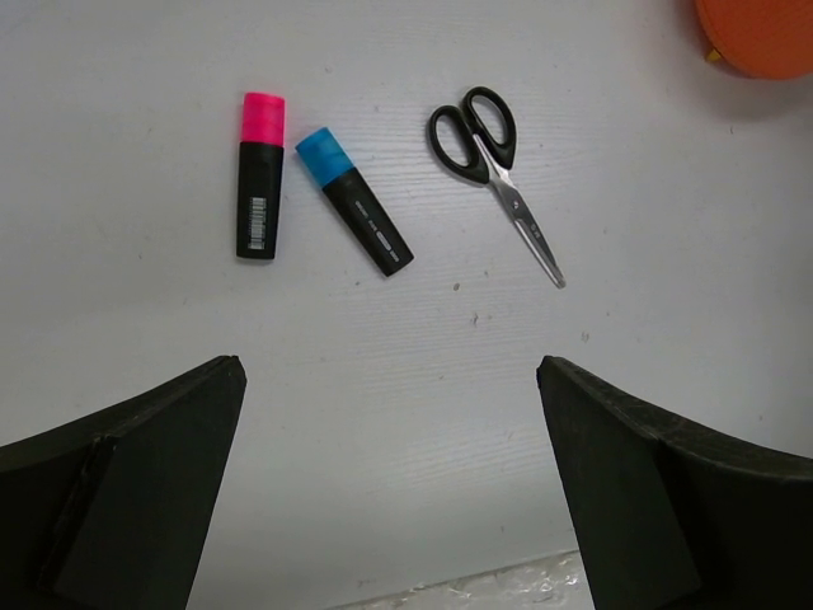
> Is the pink-capped highlighter at pixel [263, 111] narrow enough to fit between the fingers when they open to 5 centimetres? Return a boolean.
true
> In relation to the blue-capped highlighter at pixel [332, 168], is the round orange organiser at pixel [764, 37] right or left in the image?
right
> Considering only horizontal position, should the pink-capped highlighter at pixel [263, 111] be moved right or left to be centred in the frame?
right
> Is the blue-capped highlighter at pixel [332, 168] more than 1.5 centimetres wide from edge to edge? Return a boolean.
true
> With the blue-capped highlighter at pixel [332, 168] as the reference, is the round orange organiser at pixel [764, 37] down or up on screen?
up
